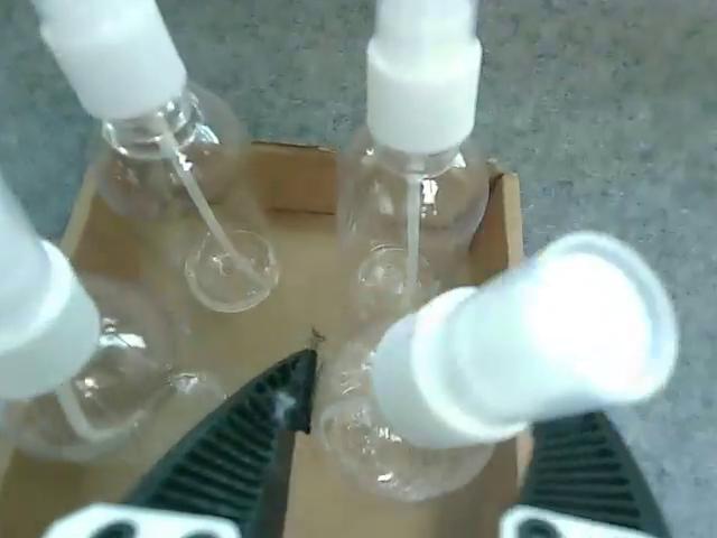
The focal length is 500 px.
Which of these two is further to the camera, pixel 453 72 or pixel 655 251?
pixel 655 251

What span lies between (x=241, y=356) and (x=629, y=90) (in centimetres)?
22.8

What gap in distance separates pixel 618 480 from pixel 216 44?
0.258 m

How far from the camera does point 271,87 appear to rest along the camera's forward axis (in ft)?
0.815

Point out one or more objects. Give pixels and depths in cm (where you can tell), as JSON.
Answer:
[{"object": "capped bottle", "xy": [510, 336]}, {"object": "cardboard box", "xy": [505, 225], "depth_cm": 17.6}]

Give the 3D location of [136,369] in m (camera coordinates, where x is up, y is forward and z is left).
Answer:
(-0.021, 0.106, 0.049)

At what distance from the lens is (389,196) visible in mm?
123

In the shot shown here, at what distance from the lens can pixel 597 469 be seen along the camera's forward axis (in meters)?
0.085

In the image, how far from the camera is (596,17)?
10.83 inches

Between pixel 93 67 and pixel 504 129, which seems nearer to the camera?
pixel 93 67

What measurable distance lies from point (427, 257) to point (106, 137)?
84 millimetres

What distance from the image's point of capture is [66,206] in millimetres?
218

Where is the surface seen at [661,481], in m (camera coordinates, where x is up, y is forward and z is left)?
(-0.077, 0.184, -0.105)

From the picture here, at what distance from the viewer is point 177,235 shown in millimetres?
143

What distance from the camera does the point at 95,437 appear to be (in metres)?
0.105

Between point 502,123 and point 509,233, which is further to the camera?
point 502,123

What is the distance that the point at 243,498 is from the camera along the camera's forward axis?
83mm

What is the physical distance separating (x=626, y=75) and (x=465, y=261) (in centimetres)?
14.1
